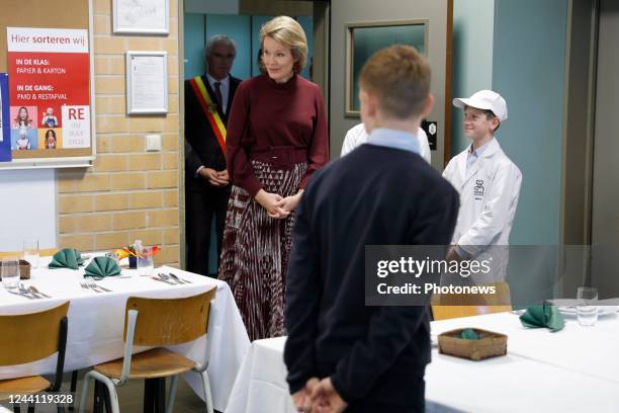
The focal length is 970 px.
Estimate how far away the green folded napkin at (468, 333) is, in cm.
280.5
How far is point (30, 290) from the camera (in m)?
3.82
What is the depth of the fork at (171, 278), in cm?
415.4
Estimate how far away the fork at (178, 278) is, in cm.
415.2
